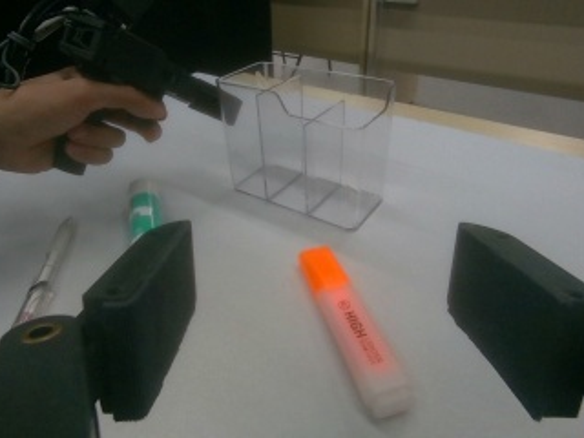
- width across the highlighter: 2.4 centimetres.
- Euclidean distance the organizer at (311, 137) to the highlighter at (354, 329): 13.7 centimetres.
